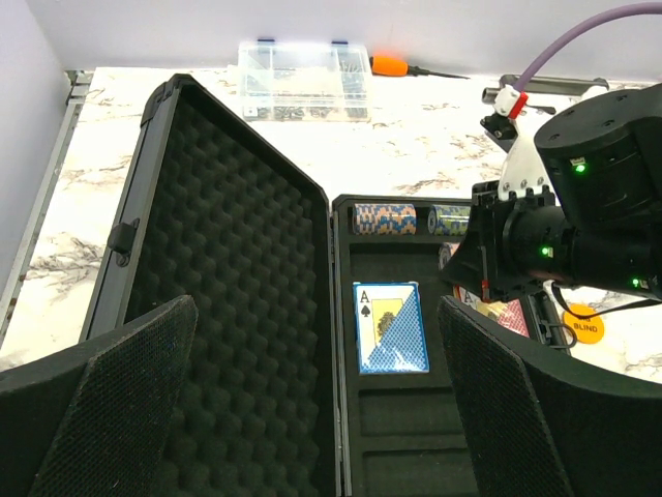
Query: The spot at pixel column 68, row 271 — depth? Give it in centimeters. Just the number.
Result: 45.3
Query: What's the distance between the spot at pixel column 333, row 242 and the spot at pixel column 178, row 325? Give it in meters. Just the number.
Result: 0.319
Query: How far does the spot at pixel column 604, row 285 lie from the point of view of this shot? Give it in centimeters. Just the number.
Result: 26.0
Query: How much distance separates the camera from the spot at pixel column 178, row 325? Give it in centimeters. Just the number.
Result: 13.4
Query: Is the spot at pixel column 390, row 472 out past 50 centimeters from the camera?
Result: Nope.
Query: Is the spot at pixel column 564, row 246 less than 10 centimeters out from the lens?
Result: Nope.
